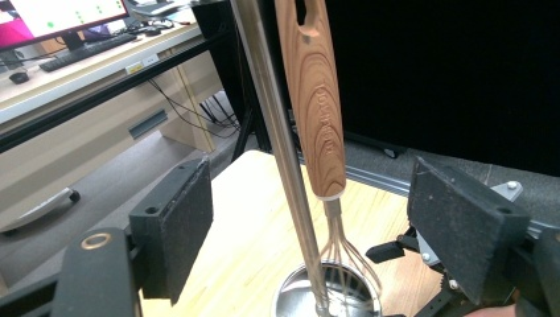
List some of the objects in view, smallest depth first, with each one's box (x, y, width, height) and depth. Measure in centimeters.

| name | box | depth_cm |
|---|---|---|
| black computer mouse | [9, 73, 20, 12] | 114.2 |
| white office desk | [0, 24, 222, 202] | 114.8 |
| black keyboard | [40, 34, 97, 39] | 134.0 |
| black computer mouse | [144, 26, 17, 11] | 142.1 |

